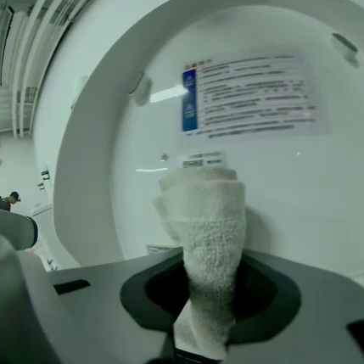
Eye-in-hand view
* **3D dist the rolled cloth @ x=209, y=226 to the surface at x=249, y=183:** 61 mm
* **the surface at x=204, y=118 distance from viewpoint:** 119 mm
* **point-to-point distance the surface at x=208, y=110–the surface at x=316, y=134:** 105 mm
